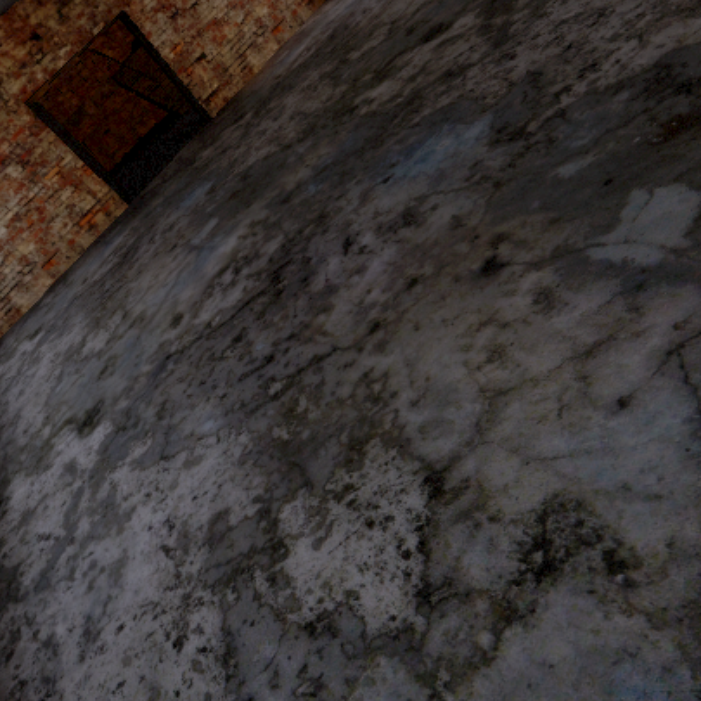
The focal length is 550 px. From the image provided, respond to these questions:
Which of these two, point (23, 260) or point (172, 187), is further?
point (23, 260)

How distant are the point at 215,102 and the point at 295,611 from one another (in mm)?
11037

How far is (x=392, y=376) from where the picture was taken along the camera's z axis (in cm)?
228

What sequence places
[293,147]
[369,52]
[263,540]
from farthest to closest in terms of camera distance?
[369,52]
[293,147]
[263,540]

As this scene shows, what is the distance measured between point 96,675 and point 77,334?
15.6 ft

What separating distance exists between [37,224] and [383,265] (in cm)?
883

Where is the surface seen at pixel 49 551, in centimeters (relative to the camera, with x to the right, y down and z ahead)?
(-175, 117, 307)

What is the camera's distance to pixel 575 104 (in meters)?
2.86

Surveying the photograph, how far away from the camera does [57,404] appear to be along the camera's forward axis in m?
4.85

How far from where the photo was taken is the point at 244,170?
6.33 metres

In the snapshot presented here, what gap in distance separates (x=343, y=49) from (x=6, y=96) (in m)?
5.75

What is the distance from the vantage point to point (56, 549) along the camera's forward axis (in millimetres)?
3032

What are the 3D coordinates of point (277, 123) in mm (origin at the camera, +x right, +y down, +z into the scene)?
(-901, -2736, 6877)

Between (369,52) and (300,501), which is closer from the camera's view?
(300,501)

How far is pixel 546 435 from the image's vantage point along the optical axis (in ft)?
5.45

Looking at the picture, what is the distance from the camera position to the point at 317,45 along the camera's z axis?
880cm

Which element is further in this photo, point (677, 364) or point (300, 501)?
point (300, 501)

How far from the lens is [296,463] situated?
2.27m

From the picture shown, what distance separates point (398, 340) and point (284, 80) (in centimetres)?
748

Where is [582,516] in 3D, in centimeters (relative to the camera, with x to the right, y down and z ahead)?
(59, 43, 143)

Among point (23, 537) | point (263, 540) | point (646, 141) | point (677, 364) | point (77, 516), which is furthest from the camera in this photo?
point (23, 537)

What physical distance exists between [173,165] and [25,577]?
8.51 metres

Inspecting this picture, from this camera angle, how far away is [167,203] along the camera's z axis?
800 centimetres
